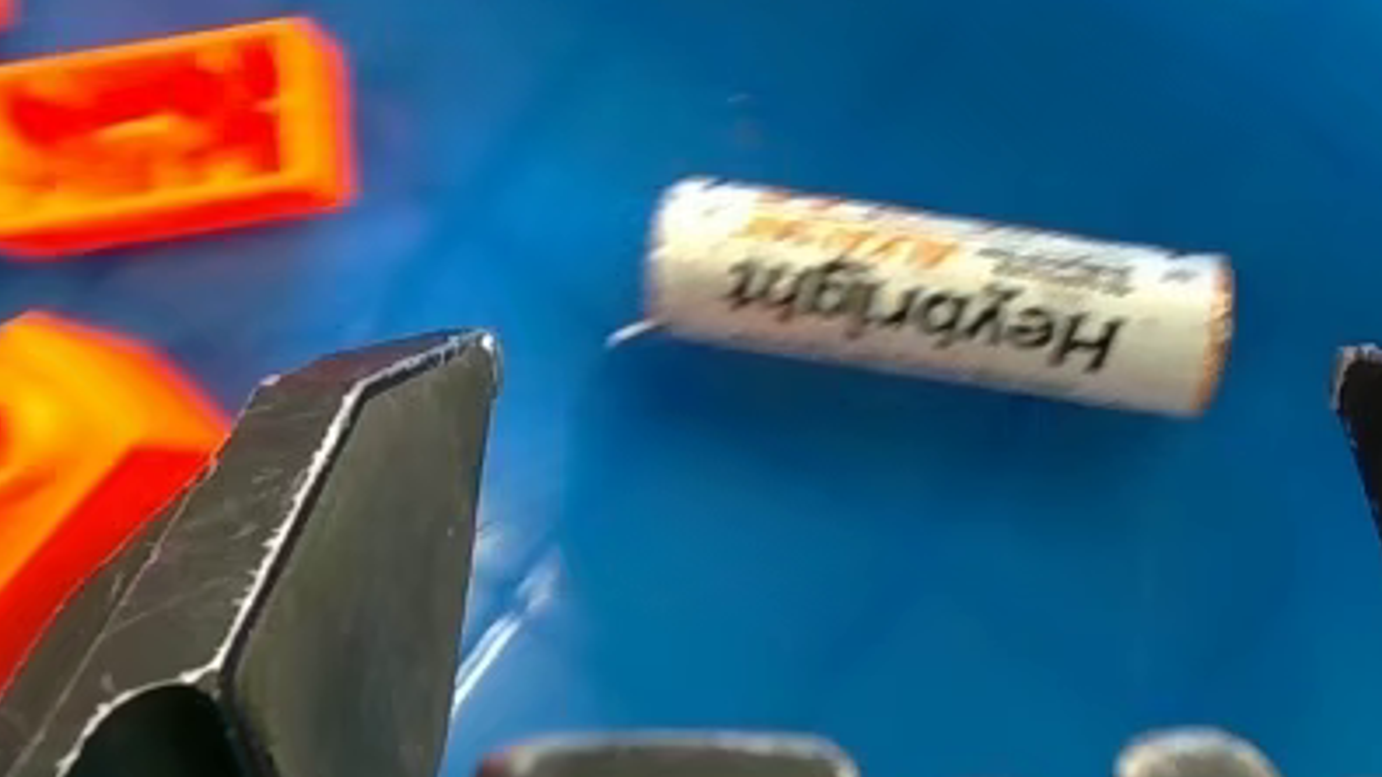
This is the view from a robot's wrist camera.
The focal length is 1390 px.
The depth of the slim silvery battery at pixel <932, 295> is 11cm.
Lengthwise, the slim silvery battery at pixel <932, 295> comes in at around 5cm.
